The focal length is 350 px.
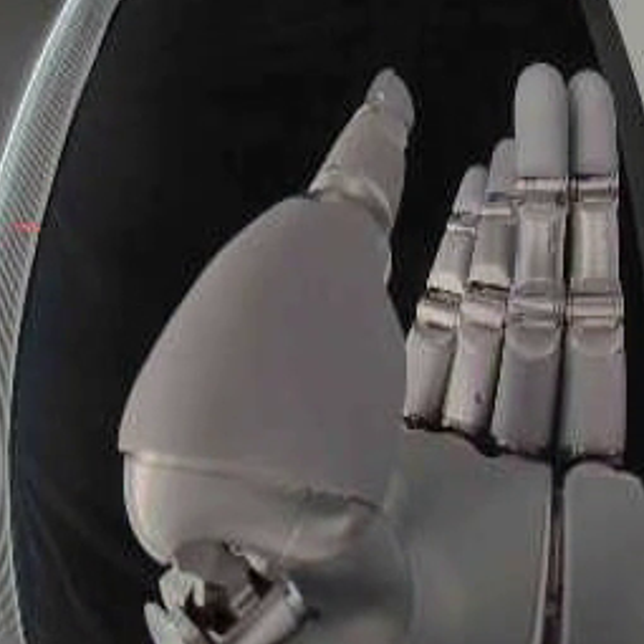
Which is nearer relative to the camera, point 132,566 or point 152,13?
point 132,566

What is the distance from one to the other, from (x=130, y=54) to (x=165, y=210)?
2.179 ft

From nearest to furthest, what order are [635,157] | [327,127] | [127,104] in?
[635,157] < [327,127] < [127,104]

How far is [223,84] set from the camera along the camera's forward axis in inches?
32.35

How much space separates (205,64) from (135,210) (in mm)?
396

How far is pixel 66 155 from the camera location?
1.037m

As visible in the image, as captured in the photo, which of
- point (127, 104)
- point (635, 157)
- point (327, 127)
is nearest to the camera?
point (635, 157)

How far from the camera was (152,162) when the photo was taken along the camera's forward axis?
2.836 feet

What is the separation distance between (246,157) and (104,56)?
953 mm

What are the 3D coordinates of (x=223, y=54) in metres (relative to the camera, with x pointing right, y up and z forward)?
(-0.307, 0.599, 0.843)

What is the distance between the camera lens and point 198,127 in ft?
2.715

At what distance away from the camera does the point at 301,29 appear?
759 millimetres

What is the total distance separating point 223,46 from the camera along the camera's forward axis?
848 millimetres

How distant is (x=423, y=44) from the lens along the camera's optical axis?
0.631 meters

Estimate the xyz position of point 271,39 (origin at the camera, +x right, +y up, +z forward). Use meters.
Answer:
(-0.156, 0.601, 0.790)

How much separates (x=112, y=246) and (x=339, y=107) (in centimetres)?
69.6

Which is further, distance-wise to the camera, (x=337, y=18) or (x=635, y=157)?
(x=337, y=18)

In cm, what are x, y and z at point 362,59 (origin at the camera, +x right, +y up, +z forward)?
(8.4, 48.2, 68.5)

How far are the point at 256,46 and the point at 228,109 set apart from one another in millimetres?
173

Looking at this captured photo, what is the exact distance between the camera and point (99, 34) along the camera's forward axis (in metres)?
1.061

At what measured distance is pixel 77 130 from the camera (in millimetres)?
1048

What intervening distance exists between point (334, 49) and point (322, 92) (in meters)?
0.108
